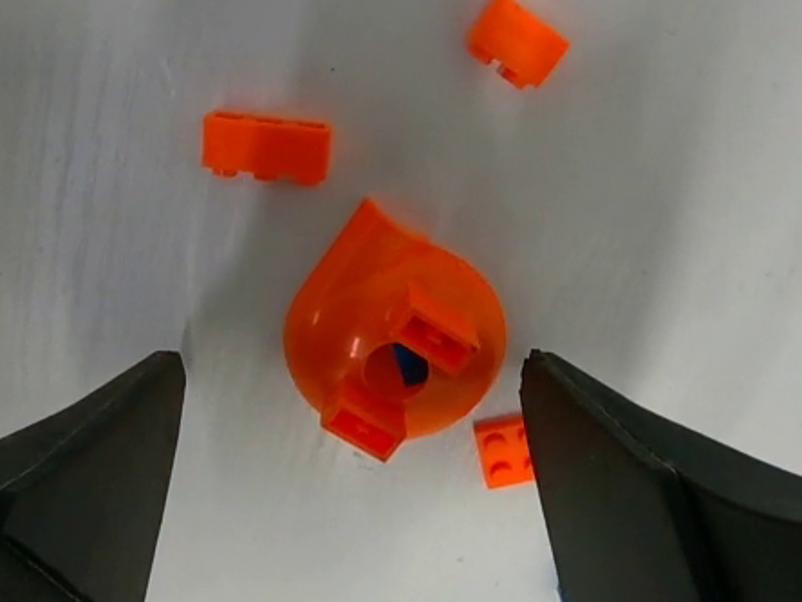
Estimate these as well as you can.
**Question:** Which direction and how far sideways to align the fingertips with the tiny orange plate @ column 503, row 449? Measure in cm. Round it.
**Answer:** 3 cm right

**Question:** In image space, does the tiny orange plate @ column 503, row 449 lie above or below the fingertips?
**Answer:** Below

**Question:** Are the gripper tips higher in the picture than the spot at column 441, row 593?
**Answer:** Yes

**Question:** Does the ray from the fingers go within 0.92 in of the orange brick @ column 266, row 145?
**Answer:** No

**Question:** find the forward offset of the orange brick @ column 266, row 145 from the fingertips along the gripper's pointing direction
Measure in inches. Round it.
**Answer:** About 1 in

